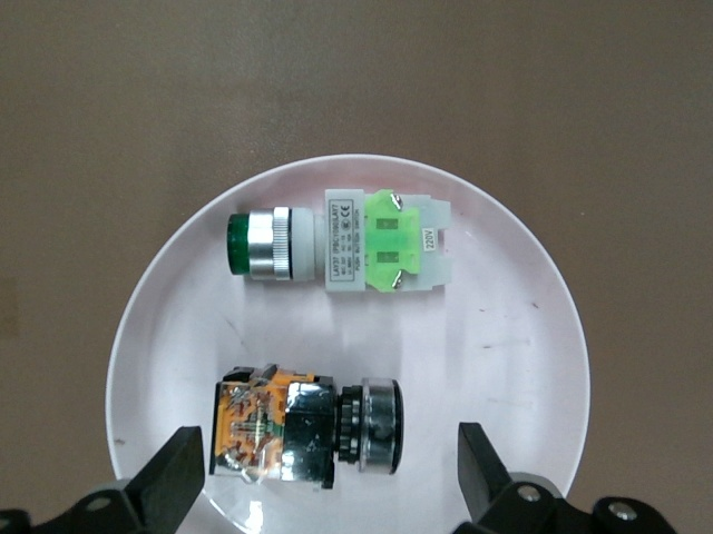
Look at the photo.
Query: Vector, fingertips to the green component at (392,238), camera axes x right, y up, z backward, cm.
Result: (2.2, 7.4, 0.7)
